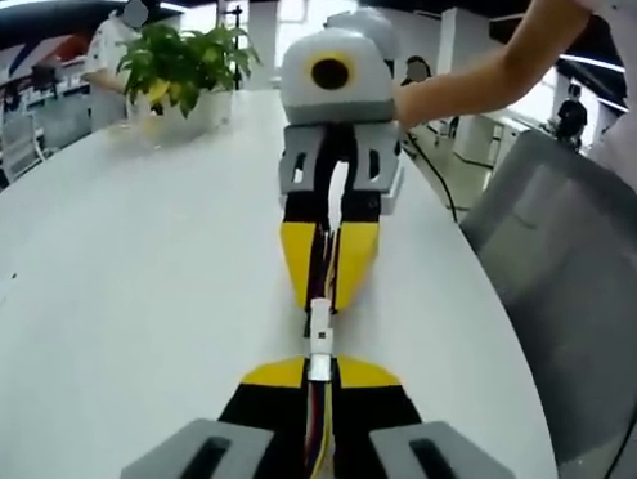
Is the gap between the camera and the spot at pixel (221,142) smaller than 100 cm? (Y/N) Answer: Y.
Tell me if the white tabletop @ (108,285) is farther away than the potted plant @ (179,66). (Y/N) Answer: N.
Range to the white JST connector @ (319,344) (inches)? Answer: I'd say 4.7 in.
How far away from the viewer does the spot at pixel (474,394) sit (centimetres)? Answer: The depth is 15.4 cm.
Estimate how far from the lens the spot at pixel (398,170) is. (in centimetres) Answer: Roughly 16.5 cm from the viewpoint.
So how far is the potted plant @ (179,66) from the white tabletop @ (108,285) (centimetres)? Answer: Around 53.9 cm, point to point.
